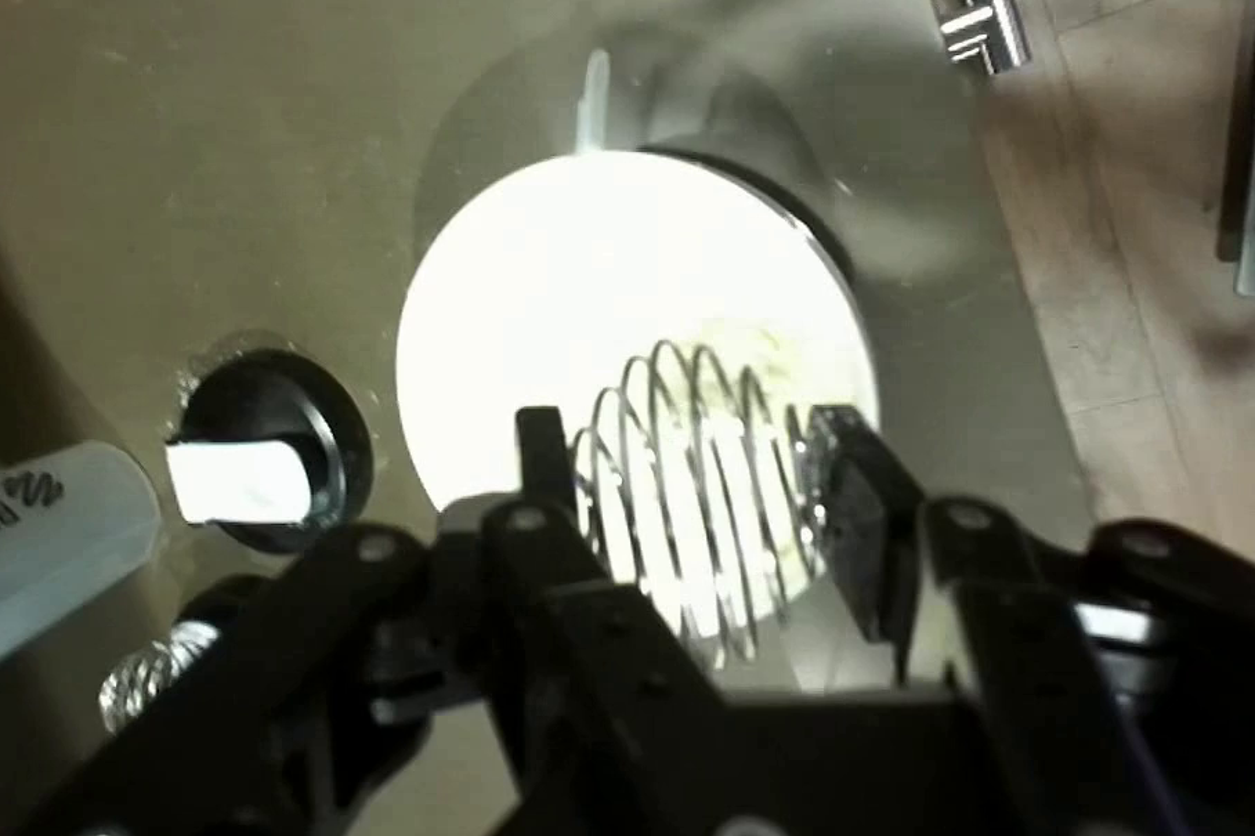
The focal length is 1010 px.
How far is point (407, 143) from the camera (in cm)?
41.9
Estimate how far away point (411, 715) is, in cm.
11.8
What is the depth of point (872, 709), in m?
0.095
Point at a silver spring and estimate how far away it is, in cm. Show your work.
Pixel: (697, 495)
Edge pixels: (600, 394), (803, 585)
Apparent span = sqrt((803 - 600)^2 + (585 - 394)^2) = 279 px
True span ≈ 9.0 cm
Distance = focal length * true span / apparent span = 1010 * 9.0 / 279 = 32.6 cm
